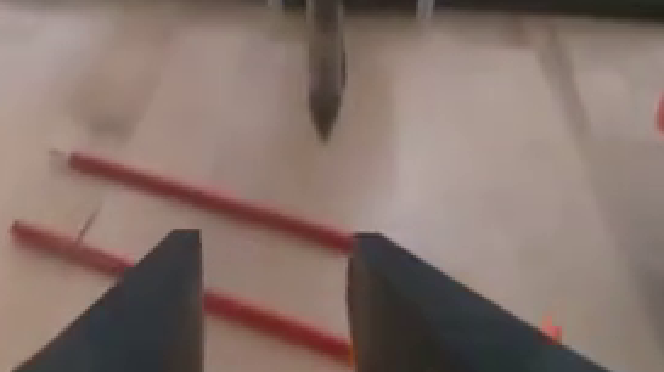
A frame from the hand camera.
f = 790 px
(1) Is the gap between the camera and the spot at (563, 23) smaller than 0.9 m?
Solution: yes
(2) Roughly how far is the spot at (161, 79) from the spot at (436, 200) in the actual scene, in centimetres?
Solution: approx. 18.7 cm
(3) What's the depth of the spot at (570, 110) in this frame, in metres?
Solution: approx. 0.481 m
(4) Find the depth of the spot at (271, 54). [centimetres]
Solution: approx. 51.5 cm
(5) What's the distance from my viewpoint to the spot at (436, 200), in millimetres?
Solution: approx. 396 mm
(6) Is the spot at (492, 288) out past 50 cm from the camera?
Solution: no
